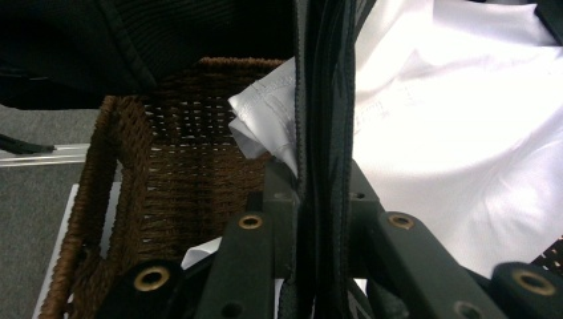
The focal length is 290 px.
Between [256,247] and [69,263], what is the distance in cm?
14.2

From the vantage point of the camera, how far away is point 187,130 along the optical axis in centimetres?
33.4

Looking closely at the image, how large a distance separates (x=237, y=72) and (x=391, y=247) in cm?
25.6

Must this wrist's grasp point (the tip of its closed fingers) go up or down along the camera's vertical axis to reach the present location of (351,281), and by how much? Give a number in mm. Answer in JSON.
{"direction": "down", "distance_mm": 25}

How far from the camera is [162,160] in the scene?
32.6 centimetres

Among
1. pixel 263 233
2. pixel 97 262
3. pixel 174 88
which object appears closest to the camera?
pixel 263 233

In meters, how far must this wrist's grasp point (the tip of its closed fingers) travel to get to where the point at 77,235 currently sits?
0.135

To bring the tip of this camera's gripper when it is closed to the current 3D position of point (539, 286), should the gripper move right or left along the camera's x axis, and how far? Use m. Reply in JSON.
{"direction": "right", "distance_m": 0.040}

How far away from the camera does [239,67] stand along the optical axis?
0.925 ft

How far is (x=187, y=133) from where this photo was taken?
33.7cm

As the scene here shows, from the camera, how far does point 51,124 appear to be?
1.161 metres

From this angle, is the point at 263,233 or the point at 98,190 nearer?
the point at 263,233

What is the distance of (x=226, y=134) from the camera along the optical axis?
13.70 inches

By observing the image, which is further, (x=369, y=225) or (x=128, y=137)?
(x=128, y=137)

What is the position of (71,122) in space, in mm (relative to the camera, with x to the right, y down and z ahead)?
(-862, -148, 1176)

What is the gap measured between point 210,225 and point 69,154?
1.058m

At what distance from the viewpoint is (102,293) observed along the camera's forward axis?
0.176 metres

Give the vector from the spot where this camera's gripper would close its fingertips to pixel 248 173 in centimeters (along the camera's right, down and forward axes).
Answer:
(-4.5, 1.0, 21.6)

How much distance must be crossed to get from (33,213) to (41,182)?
4.74 inches

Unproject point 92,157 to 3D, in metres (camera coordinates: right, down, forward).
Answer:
(-0.124, -0.001, 0.188)

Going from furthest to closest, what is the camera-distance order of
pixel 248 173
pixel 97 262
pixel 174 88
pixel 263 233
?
pixel 248 173
pixel 174 88
pixel 97 262
pixel 263 233

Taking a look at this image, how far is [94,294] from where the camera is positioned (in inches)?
6.58

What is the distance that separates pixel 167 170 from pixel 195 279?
278 mm

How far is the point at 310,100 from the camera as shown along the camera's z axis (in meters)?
0.083

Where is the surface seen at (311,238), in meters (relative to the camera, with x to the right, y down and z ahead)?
(0.008, 0.022, 0.078)

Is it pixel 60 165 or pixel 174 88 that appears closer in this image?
pixel 174 88

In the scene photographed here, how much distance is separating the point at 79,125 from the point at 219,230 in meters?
1.194
